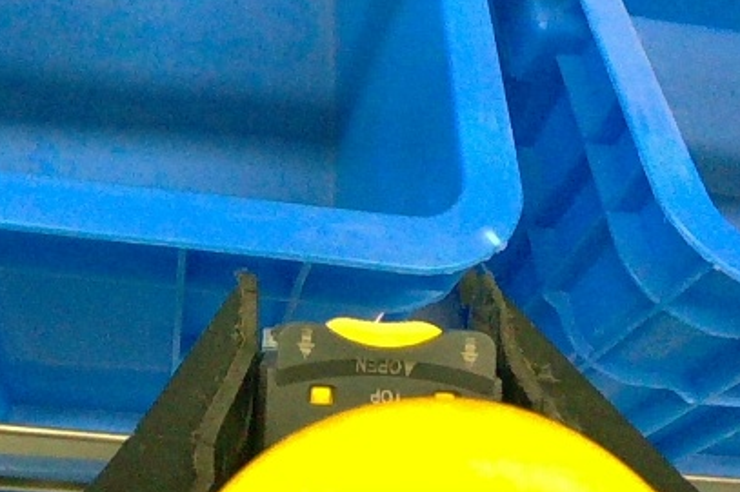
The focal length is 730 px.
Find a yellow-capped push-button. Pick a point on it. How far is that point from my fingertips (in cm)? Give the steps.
Where the fingertips would meet: pixel (363, 312), depth ≈ 10.1 cm
Yellow-capped push-button: pixel (390, 336), depth ≈ 8.9 cm
Forward = object depth − fingertip depth = 8.9 − 10.1 = -1.2 cm
Right of the fingertips ≈ 0.2 cm
Down from the fingertips ≈ 0.0 cm
Distance = √(forward² + right² + down²) = √((-1.2)² + 0.2² + 0.0²) = 1.2 cm
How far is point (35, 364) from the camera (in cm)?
23.2
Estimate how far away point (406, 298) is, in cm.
18.3
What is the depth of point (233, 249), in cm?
16.0
